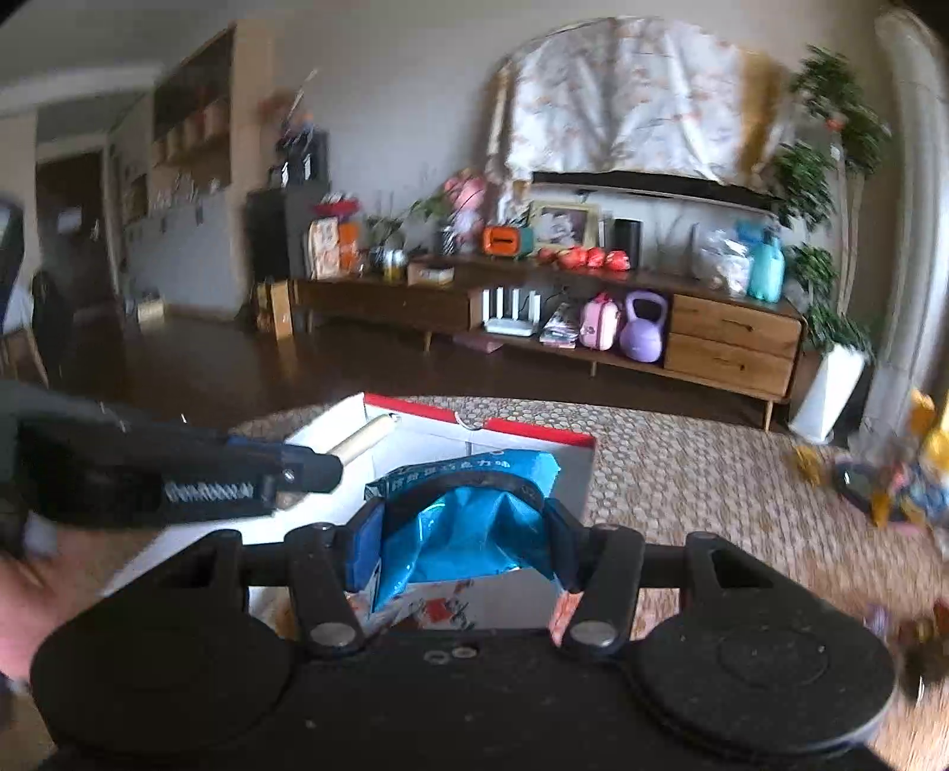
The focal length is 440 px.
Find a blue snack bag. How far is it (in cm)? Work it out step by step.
Position in the image: (475, 531)
Edges: (452, 459), (472, 577)
Apparent span = sqrt((472 - 452)^2 + (577 - 459)^2) = 120 px
Real span: about 3.5 cm
Distance from the camera = focal length * real span / apparent span = 440 * 3.5 / 120 = 12.8 cm
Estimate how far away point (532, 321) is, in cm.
183.1
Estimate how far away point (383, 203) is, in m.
2.177
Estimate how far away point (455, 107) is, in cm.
175.1
